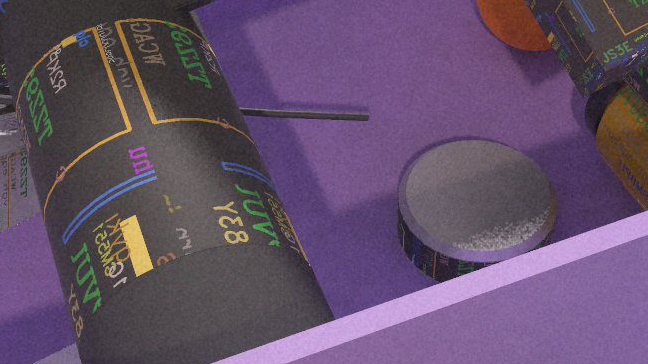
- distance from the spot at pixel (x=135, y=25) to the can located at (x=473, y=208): 219 mm
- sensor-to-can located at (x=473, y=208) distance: 513 mm
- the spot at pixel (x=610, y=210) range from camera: 553 mm
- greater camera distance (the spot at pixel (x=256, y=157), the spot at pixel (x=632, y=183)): the spot at pixel (x=632, y=183)
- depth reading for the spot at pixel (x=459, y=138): 594 mm
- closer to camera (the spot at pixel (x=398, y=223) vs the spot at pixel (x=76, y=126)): the spot at pixel (x=76, y=126)
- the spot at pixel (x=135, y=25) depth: 376 mm
